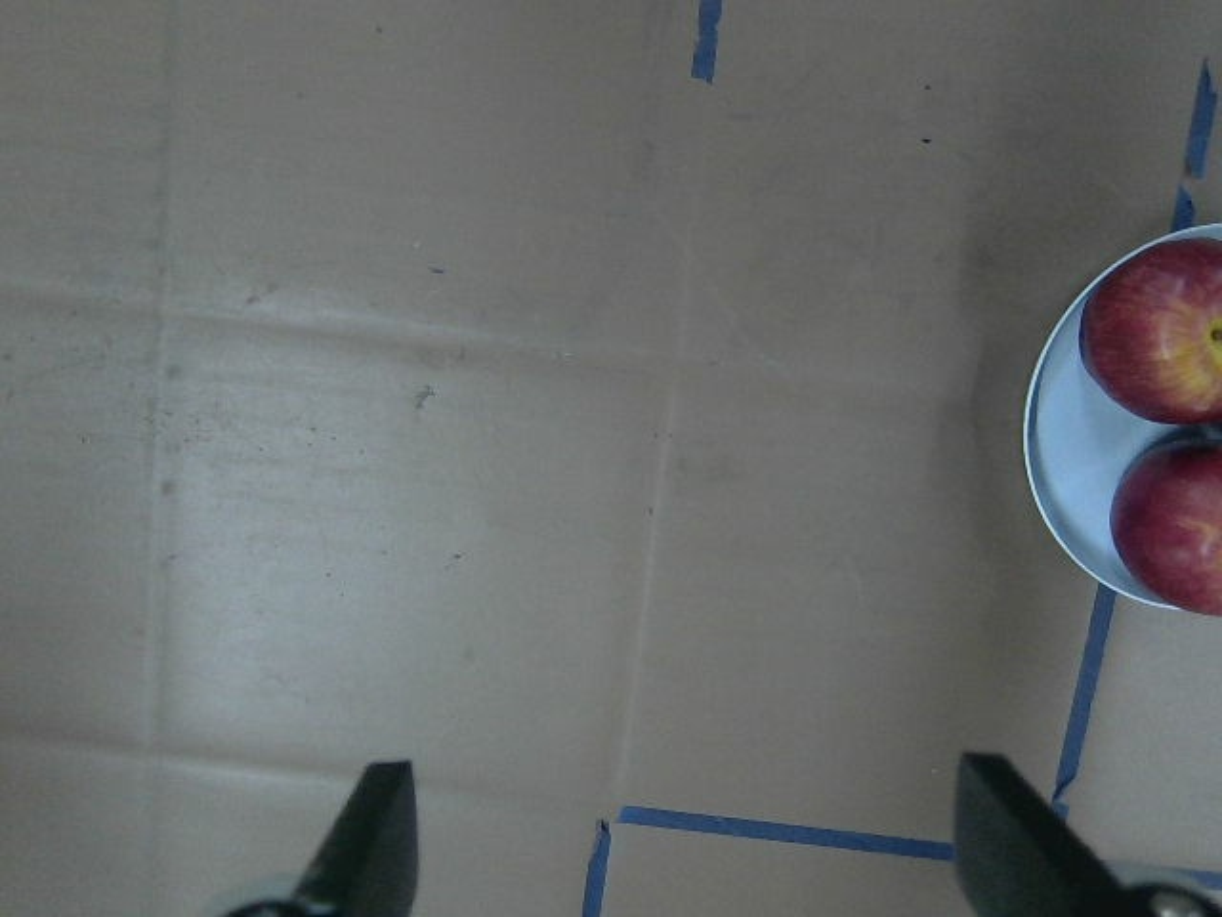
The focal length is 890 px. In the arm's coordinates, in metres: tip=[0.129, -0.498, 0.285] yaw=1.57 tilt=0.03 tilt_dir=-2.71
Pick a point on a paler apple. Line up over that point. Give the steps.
Paler apple: at (1152, 319)
Going straight down, the gripper lands at: (647, 526)
Gap right in the image ≈ 0.204 m
Gap up in the image ≈ 0.092 m
Image right, in the arm's axes = (cos(yaw), sin(yaw)) = (cos(1.57), sin(1.57)) = (0.001, 1.000)
Image up, in the arm's axes = (-sin(yaw), cos(yaw)) = (-1.000, 0.001)
Move = gap right × image right + gap up × image up = 0.204 × (0.001, 1.000) + 0.092 × (-1.000, 0.001) = (-0.092, 0.204) m
Goal = tip + move = (0.129, -0.498) + (-0.092, 0.204) = (0.037, -0.294) m
Length of the move = √((-0.092)² + 0.204²) = 0.224 m
Lined up to begin with (within 0.02 m)? 0.224 ≥ 0.02, so no
